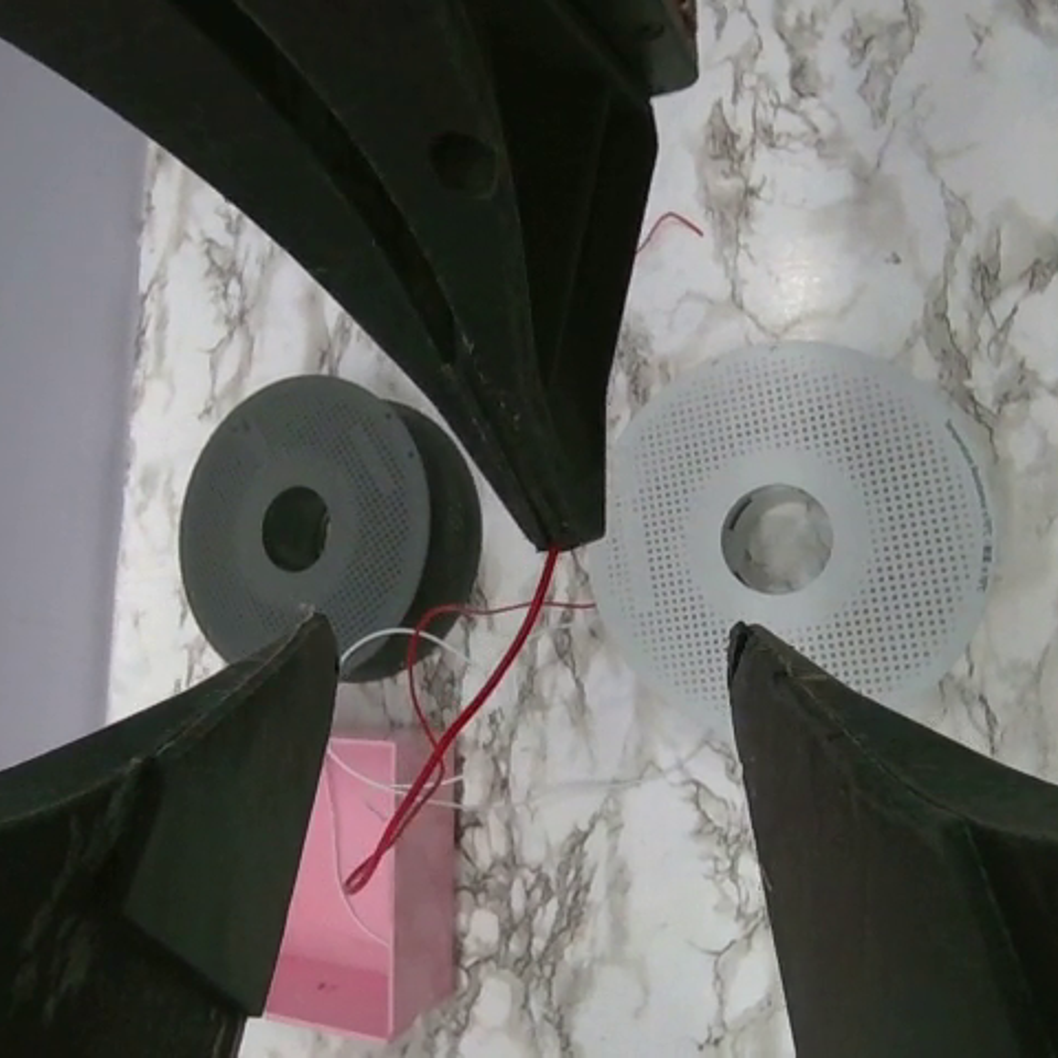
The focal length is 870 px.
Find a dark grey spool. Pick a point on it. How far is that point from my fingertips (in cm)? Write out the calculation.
Where the fingertips would meet: pixel (530, 648), depth ≈ 14.9 cm
Dark grey spool: pixel (309, 530), depth ≈ 59.3 cm
Forward = object depth - fingertip depth = 59.3 - 14.9 = 44.4 cm
Right of the fingertips ≈ -17.1 cm
Down from the fingertips ≈ -2.5 cm
Distance = sqrt(forward^2 + right^2 + down^2) = sqrt(44.4^2 + (-17.1)^2 + (-2.5)^2) = 47.6 cm
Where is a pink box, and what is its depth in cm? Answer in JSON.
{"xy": [424, 926], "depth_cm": 51.6}
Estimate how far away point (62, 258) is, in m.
0.675
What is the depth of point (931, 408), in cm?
40.5
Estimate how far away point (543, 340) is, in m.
0.142
